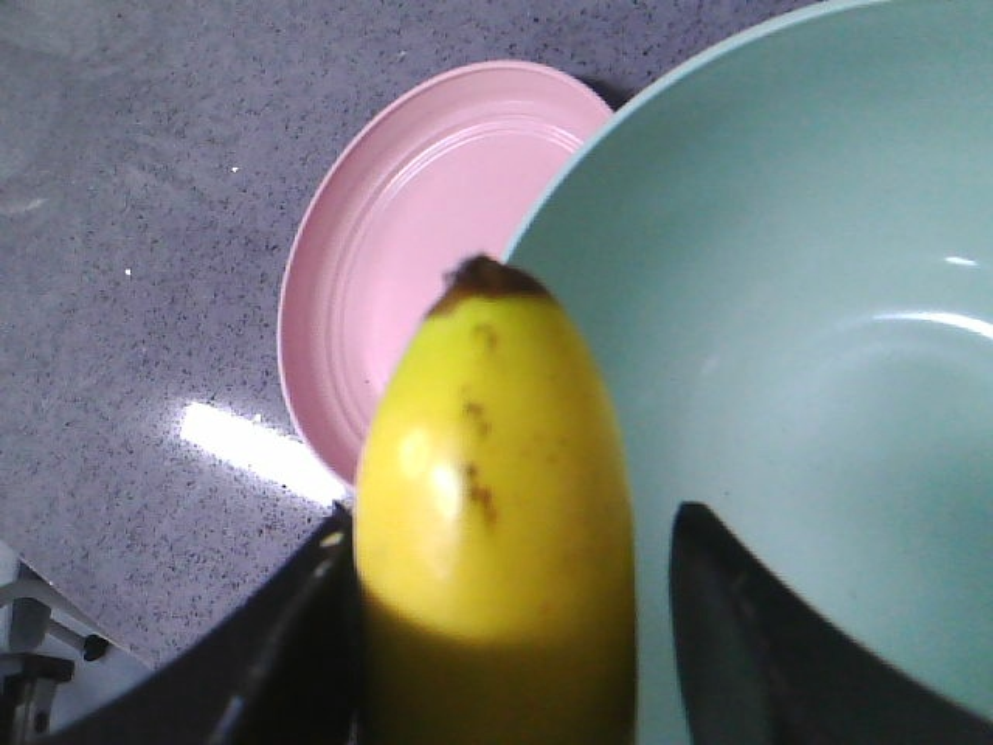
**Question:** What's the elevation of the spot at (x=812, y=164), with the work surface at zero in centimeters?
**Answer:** 5.4

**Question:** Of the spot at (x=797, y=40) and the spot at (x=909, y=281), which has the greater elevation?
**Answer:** spot at (x=797, y=40)

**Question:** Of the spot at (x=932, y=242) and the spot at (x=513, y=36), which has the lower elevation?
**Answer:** spot at (x=513, y=36)

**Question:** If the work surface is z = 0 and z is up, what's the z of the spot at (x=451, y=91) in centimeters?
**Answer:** 2.4

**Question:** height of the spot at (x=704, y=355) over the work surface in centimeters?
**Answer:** 3.0

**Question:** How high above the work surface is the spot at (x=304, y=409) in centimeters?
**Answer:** 1.9

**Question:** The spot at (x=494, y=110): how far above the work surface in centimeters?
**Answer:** 1.7

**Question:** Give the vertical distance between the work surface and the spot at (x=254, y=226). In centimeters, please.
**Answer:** 0.0

